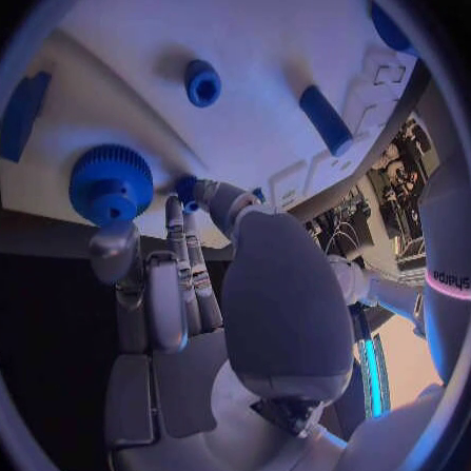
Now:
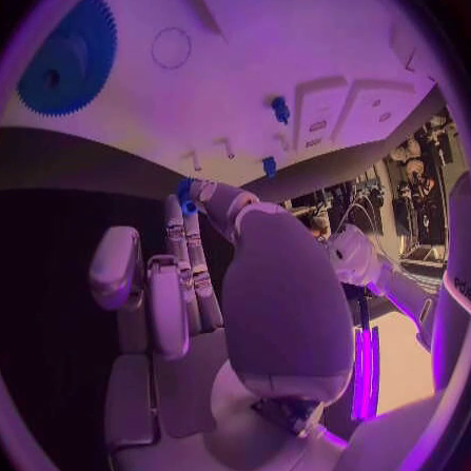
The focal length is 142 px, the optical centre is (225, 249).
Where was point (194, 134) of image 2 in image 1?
[197, 221]
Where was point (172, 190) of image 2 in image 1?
hidden
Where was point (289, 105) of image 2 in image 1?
[264, 189]
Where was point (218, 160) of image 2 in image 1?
[214, 231]
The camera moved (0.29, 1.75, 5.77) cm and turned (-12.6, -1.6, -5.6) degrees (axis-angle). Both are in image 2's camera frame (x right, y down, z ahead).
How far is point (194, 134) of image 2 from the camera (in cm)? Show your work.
Same point in image 1: (197, 221)
Lens distortion: too large to triangulate
Depth by eye ≈ 12.4 cm
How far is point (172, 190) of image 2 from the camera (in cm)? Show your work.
Same point in image 1: hidden, so can't triangulate
Depth by eye ≈ 23.5 cm
